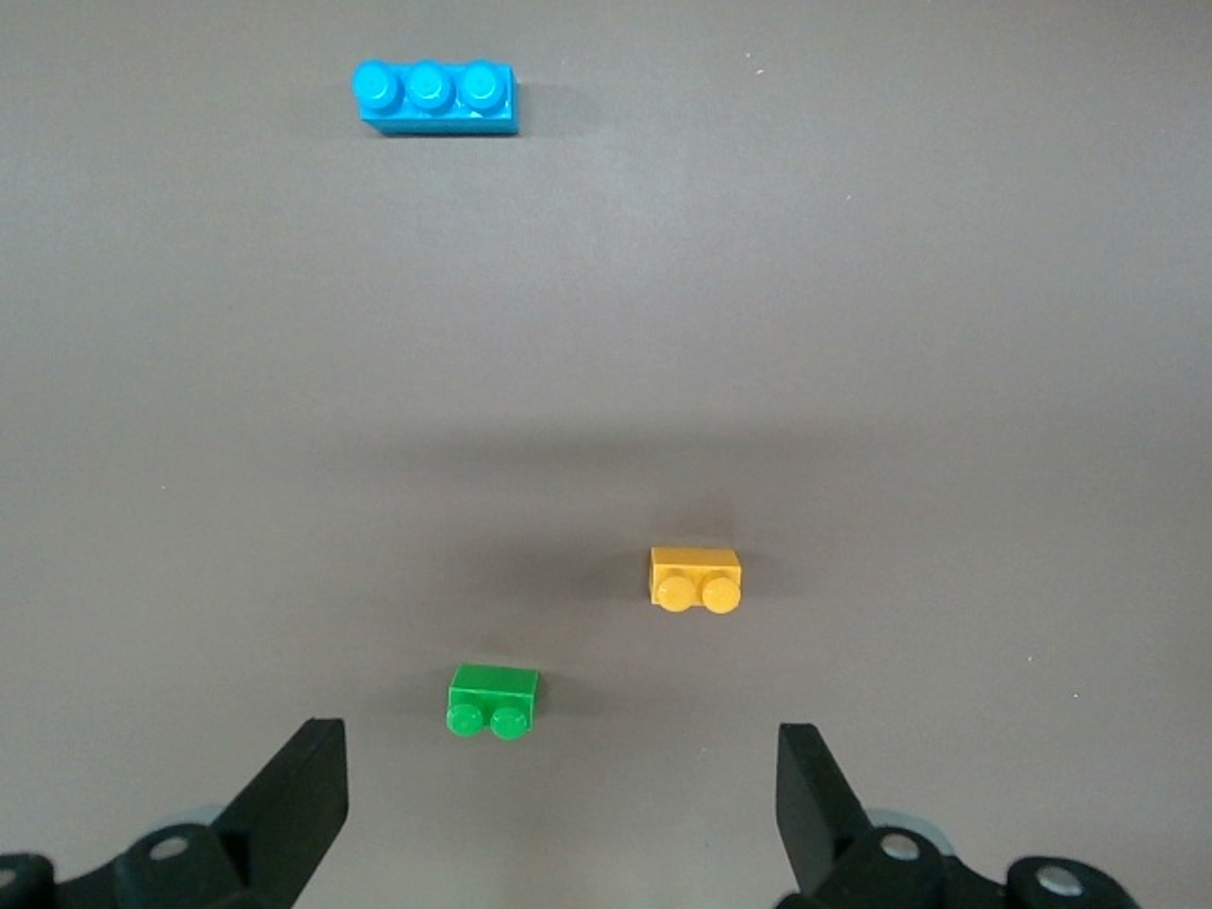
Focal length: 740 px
Question: Measure longest side of the green brick. Report lengths in mm.
Answer: I'd guess 63 mm.

Question: Length of the straight line joining the green brick at (489, 695) and the block at (427, 95) (mm)?
Answer: About 408 mm apart.

Question: how wide the block at (427, 95) is (mm)?
Answer: Best guess: 43 mm.

Question: Edge to edge, how wide is the green brick (mm)?
Answer: The green brick: about 45 mm.

Question: What is the longest dimension of the block at (427, 95) (mm)?
Answer: 96 mm or so.

